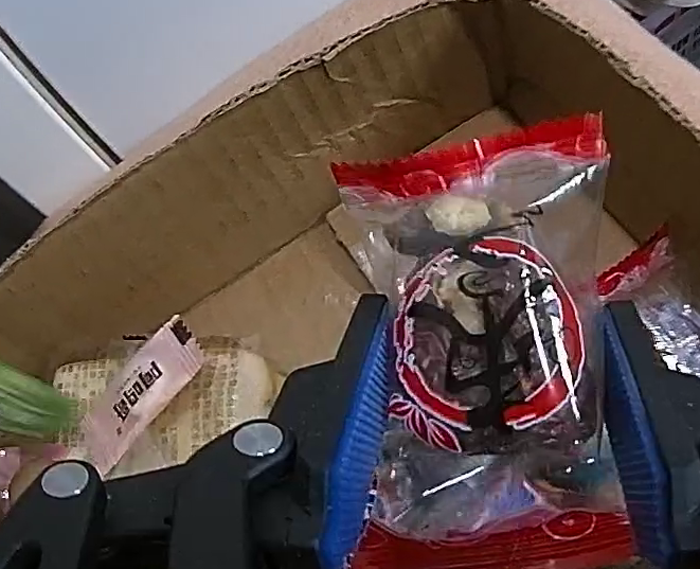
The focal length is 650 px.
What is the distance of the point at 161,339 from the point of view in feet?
0.607

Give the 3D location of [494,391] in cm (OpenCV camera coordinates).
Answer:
(2.2, 1.7, 10.2)

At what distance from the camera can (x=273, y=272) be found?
0.233 meters

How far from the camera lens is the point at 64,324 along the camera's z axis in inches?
8.46

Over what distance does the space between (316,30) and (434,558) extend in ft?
0.826

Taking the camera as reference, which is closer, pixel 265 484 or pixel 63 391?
pixel 265 484

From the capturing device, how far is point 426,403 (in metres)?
0.105

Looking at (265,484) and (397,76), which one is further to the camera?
(397,76)

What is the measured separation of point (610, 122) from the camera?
0.174 m

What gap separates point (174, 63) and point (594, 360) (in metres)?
0.236

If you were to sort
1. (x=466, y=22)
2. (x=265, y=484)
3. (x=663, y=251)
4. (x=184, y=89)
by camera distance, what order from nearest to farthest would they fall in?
(x=265, y=484) < (x=663, y=251) < (x=466, y=22) < (x=184, y=89)

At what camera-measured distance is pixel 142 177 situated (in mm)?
192

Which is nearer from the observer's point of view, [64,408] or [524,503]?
[524,503]

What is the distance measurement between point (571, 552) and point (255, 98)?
14.9 centimetres

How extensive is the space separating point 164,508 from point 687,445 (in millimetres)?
69

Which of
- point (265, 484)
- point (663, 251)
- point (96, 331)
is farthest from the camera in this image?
point (96, 331)

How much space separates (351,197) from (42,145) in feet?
0.619

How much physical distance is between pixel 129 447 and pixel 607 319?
5.26 inches

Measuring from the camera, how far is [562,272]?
0.358 ft

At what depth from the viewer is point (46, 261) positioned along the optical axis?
0.642ft

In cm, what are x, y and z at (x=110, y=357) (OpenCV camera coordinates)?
(-7.8, 2.6, 20.3)

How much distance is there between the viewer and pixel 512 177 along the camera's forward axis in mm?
117

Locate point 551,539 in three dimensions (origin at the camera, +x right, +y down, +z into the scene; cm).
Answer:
(3.3, 4.7, 10.7)
